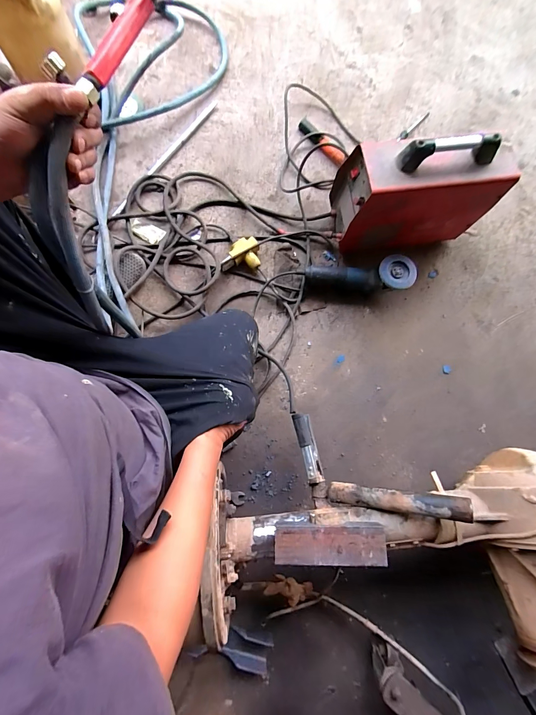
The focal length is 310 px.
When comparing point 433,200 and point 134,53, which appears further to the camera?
point 134,53

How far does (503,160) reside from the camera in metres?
0.668

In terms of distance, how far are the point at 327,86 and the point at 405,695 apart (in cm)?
159.0

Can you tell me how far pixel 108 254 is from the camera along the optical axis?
2.618 feet

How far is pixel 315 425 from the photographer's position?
32.08 inches

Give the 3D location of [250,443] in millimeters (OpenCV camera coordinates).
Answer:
(-46, 223, 801)

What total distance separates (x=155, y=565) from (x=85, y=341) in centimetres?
32.2

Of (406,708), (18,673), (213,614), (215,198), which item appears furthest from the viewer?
(215,198)

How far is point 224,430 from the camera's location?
0.501 meters

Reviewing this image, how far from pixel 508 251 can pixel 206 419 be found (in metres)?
0.983

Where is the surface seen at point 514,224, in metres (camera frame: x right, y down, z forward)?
(0.725, -0.389, 0.908)

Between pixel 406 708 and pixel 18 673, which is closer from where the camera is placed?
pixel 18 673

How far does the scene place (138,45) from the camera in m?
0.968

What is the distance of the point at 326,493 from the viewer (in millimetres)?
669

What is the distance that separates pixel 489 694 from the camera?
714 millimetres

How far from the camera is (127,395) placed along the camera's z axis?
18.74 inches

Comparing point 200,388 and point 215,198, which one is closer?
point 200,388

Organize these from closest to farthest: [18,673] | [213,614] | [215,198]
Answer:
[18,673]
[213,614]
[215,198]

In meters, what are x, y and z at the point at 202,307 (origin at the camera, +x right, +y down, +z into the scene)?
(-0.174, -0.133, 0.829)

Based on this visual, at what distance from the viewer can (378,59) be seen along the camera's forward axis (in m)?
0.975

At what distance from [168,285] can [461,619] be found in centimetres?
112.2

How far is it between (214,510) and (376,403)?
506mm

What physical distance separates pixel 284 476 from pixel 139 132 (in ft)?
3.535
